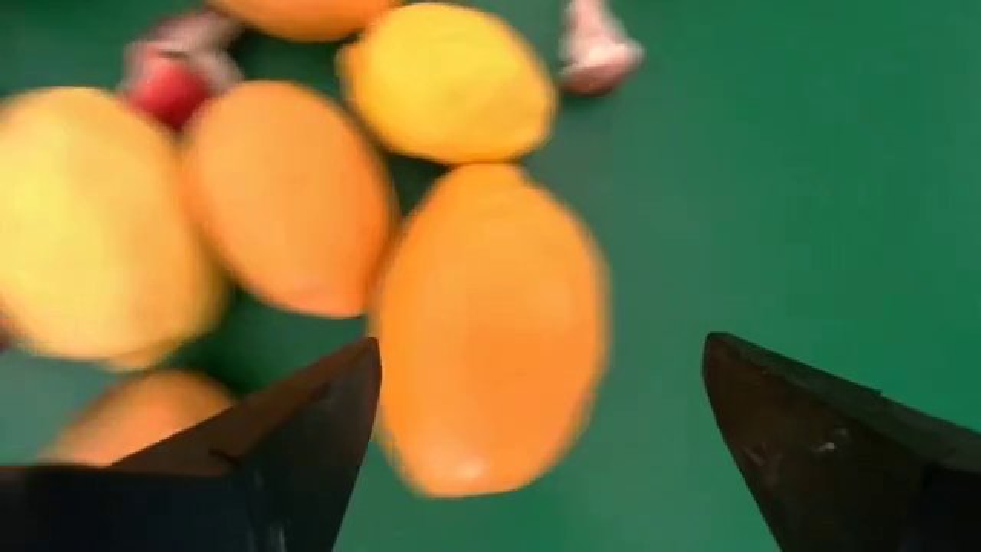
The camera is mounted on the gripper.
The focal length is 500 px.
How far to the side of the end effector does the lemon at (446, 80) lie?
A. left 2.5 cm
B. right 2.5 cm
A. left 2.5 cm
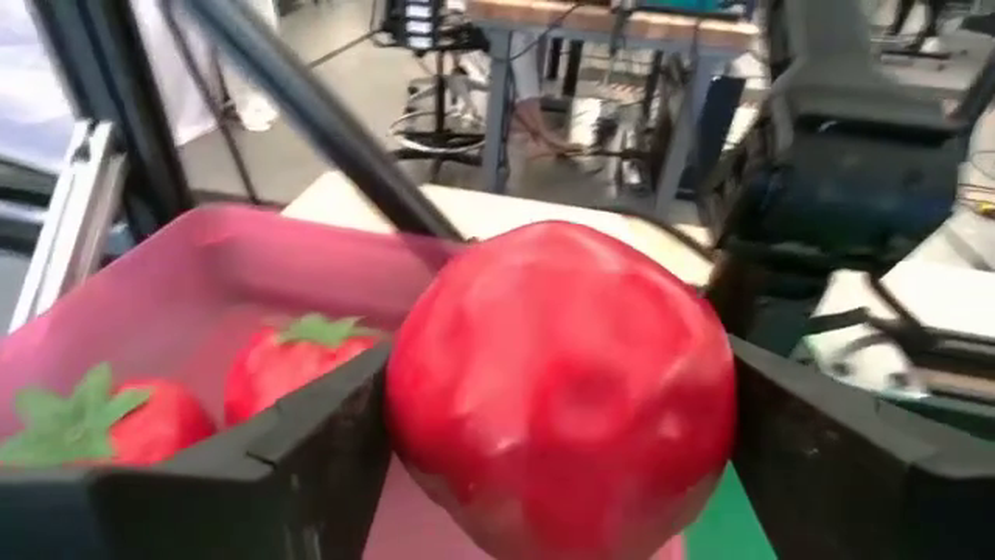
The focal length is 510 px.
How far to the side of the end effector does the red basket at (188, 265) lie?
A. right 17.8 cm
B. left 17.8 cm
B. left 17.8 cm
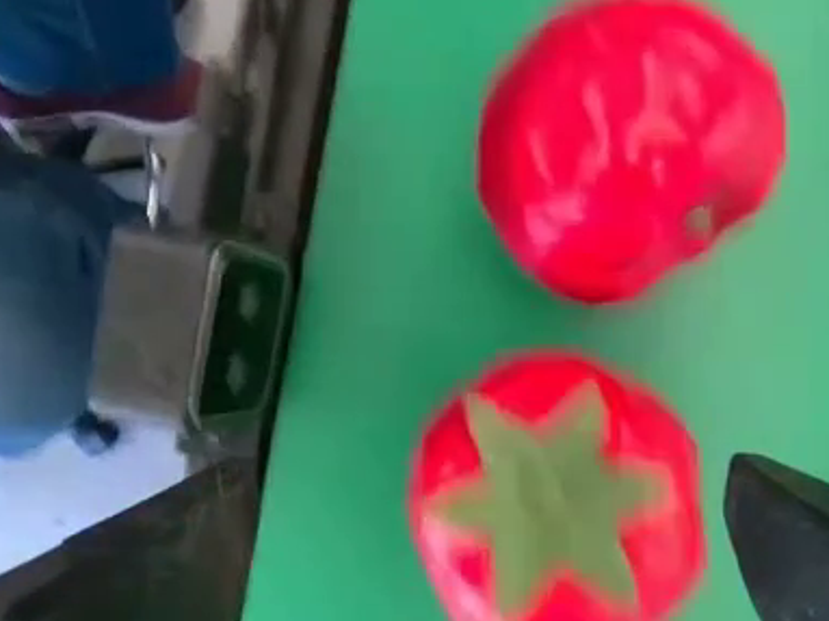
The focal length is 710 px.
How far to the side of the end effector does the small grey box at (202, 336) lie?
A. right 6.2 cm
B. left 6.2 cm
B. left 6.2 cm
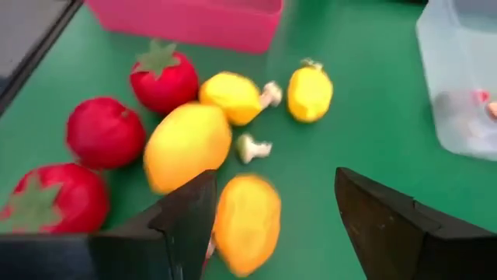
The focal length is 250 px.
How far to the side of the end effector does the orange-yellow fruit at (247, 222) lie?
Left 1.1 cm
